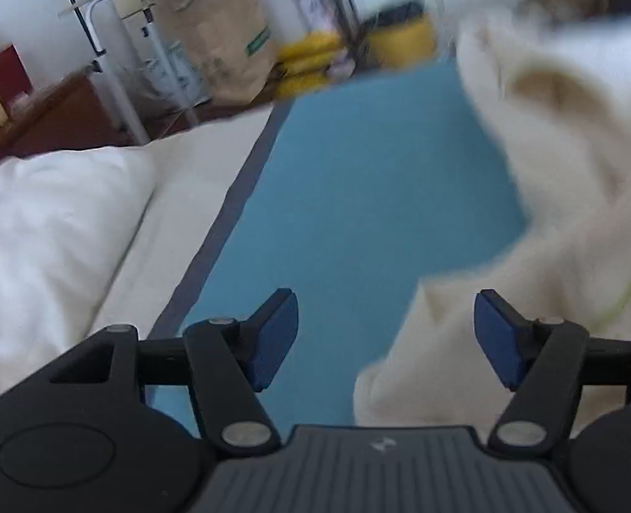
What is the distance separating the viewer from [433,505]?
0.05 meters

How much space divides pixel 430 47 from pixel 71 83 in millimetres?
1129

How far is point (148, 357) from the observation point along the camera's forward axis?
0.303ft

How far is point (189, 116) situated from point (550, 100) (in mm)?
1442

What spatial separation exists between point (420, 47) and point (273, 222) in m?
1.30

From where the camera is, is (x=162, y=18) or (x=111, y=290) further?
(x=162, y=18)

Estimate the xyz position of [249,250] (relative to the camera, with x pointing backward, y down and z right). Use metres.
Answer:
(-0.300, -0.003, -0.042)

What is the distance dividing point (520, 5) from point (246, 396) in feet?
6.43

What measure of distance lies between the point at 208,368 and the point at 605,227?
14.8 centimetres

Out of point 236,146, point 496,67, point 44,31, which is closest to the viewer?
point 496,67

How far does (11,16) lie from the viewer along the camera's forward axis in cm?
118.2

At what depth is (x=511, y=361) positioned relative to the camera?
9.7cm

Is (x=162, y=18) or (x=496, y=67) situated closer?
(x=496, y=67)

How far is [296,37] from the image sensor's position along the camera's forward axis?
1.67m

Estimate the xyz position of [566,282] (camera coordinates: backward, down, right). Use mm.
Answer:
(-151, 11, 89)

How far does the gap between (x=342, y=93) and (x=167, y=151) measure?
7.72 inches

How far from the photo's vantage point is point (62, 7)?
141.3 cm

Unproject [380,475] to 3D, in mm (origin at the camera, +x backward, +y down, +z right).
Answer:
(-57, 29, 8)

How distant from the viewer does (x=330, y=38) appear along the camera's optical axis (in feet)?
5.19

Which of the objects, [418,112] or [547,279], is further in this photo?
[418,112]

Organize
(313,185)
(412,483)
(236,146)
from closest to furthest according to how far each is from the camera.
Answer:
(412,483) → (313,185) → (236,146)

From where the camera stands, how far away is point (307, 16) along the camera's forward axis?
5.282 ft

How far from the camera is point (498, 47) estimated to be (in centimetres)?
26.8
